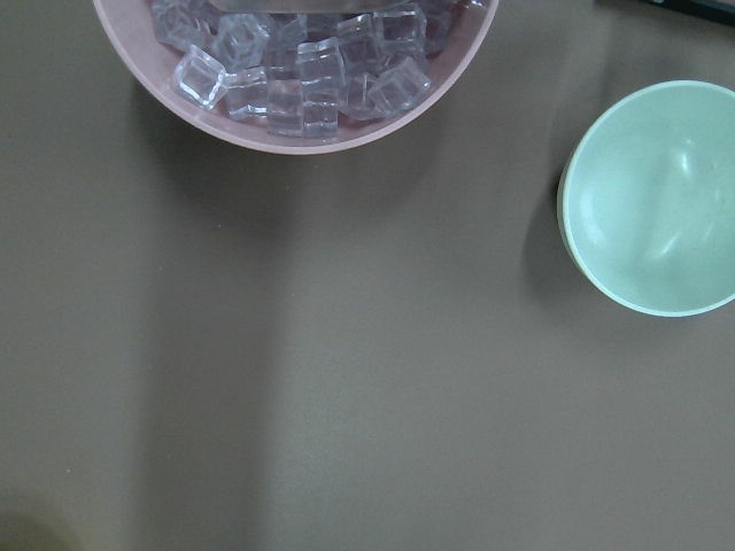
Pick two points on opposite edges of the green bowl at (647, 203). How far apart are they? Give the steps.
Physical size ≈ 12.9 cm
Edge pixels: (645, 88), (645, 312)
Size in pixels = 312 - 88 = 224 px
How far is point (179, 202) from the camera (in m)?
0.35
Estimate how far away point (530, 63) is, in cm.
34.8
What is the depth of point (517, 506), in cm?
37.9
